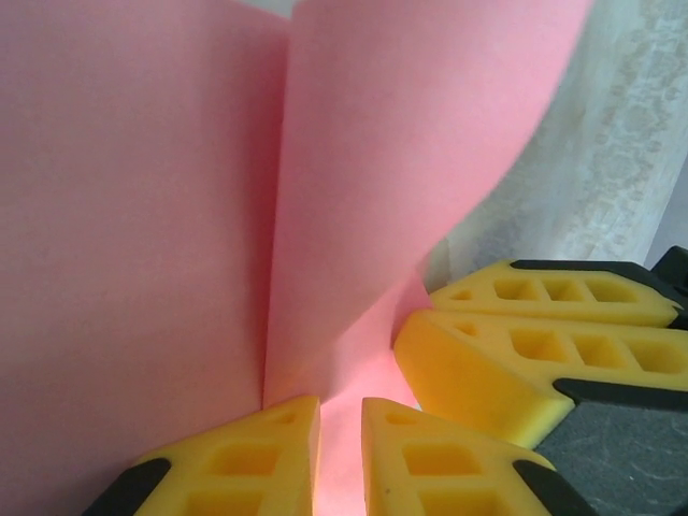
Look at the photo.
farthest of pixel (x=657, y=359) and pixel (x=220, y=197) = pixel (x=657, y=359)
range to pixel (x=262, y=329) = 3.0 in
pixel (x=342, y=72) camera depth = 2.7 in
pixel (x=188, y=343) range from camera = 2.5 in
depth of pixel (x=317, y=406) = 3.4 in
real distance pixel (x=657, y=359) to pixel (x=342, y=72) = 3.2 in
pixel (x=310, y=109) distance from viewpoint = 2.6 in
